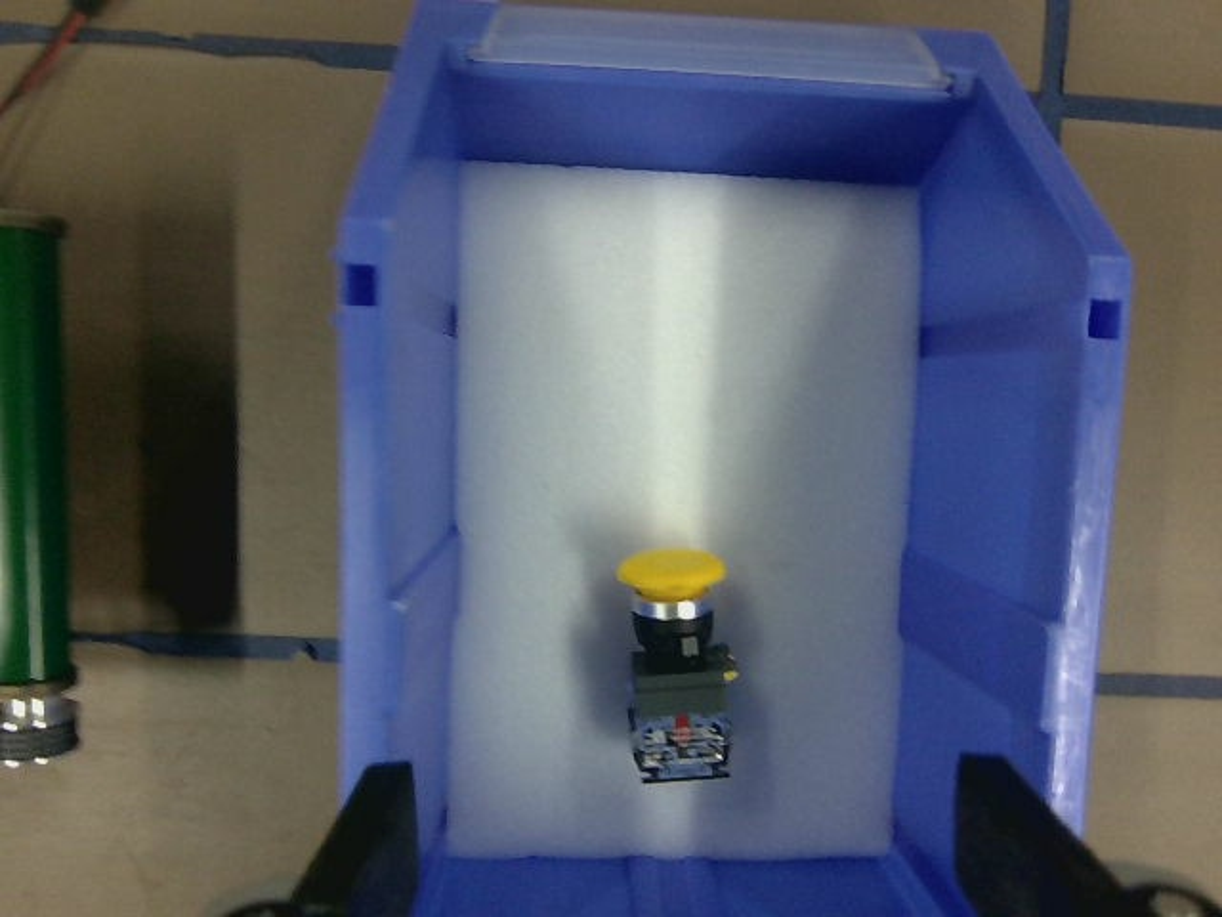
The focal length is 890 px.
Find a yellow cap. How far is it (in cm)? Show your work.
Pixel: (676, 574)
Edges: (619, 575), (724, 575)
Apparent size = 724 - 619 = 105 px
Physical size ~ 3.9 cm
Distance from the camera = focal length * physical size / apparent size = 890 * 3.9 / 105 = 33.1 cm
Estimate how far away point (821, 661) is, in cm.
34.6
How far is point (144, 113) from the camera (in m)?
0.35
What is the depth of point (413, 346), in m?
0.26
